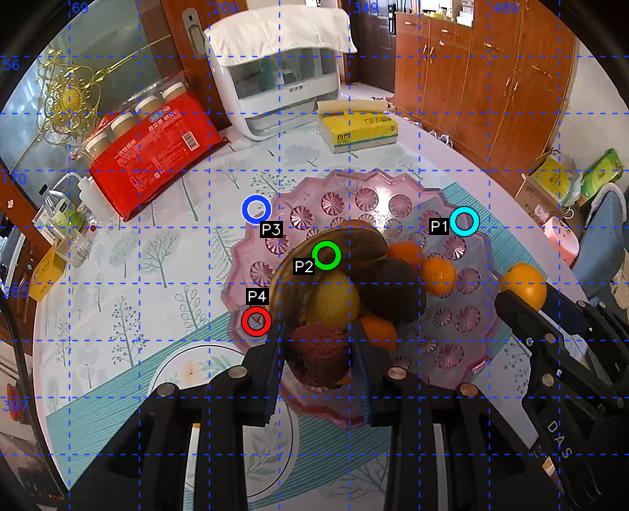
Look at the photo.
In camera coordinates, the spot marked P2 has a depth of 18 centimetres.
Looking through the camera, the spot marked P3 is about 36 centimetres away.
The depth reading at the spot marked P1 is 23 centimetres.
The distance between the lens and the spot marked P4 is 22 centimetres.
